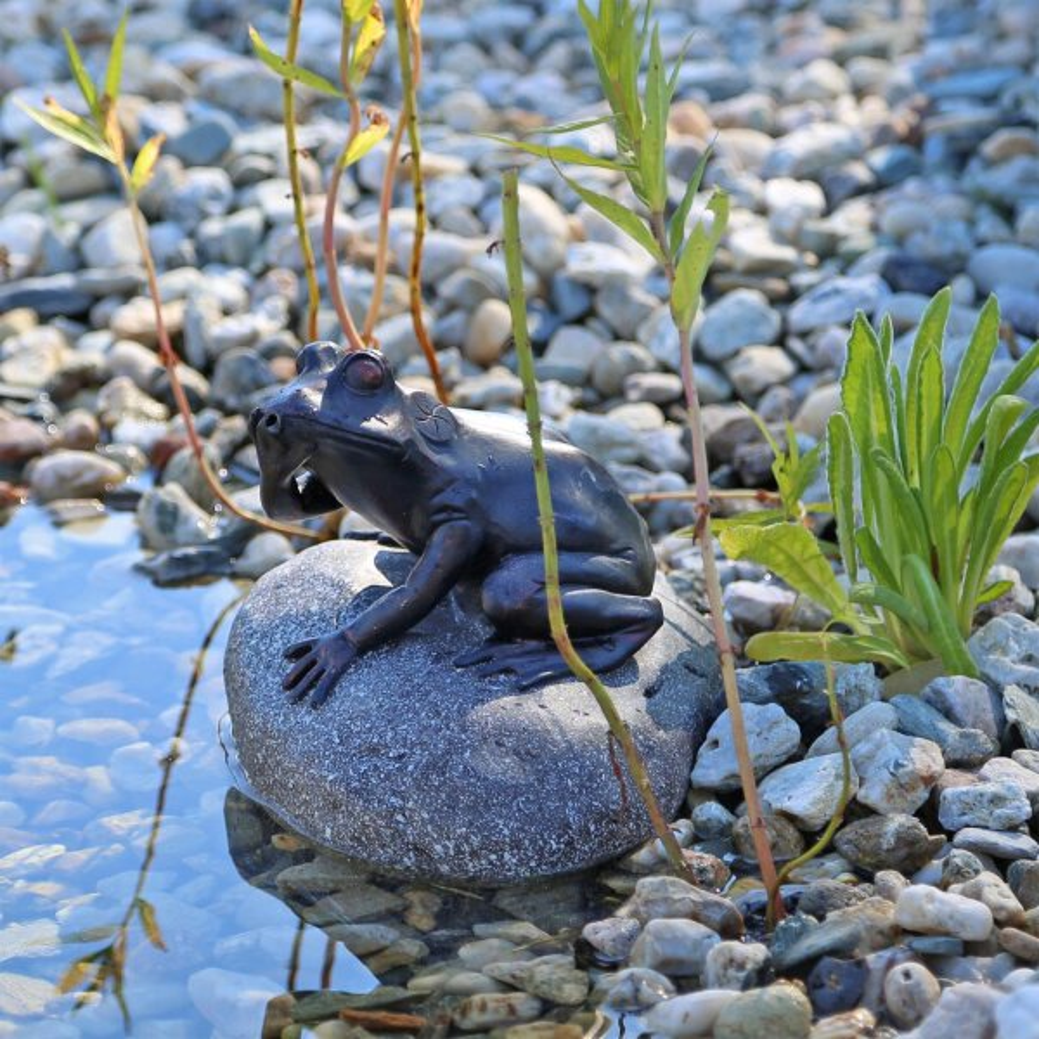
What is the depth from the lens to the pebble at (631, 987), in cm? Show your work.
Edges: (600, 1001), (668, 978)
Actual size across the line of sight ~ 12.5 cm
Size in the image = sqrt((668 - 600)**2 + (1001 - 978)**2) = 72 px
Focal length ~ 1720 px
Distance from the camera = focal length * actual size / size in the image = 1720 * 12.5 / 72 = 298.6 cm
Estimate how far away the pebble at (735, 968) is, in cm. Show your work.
Edges: (704, 965), (765, 965)
Actual size across the line of sight ~ 10.4 cm
Size in the image = 765 - 704 = 61 px
Distance from the camera = focal length * actual size / size in the image = 1720 * 10.4 / 61 = 293.2 cm
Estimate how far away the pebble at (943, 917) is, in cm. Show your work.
Edges: (894, 904), (993, 921)
Actual size across the line of sight ~ 17.4 cm
Size in the image = sqrt((993 - 894)**2 + (921 - 904)**2) = 100 px
Distance from the camera = focal length * actual size / size in the image = 1720 * 17.4 / 100 = 299.3 cm
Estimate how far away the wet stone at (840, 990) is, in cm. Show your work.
Edges: (806, 980), (866, 980)
Actual size across the line of sight ~ 10.1 cm
Size in the image = 866 - 806 = 60 px
Distance from the camera = focal length * actual size / size in the image = 1720 * 10.1 / 60 = 289.5 cm
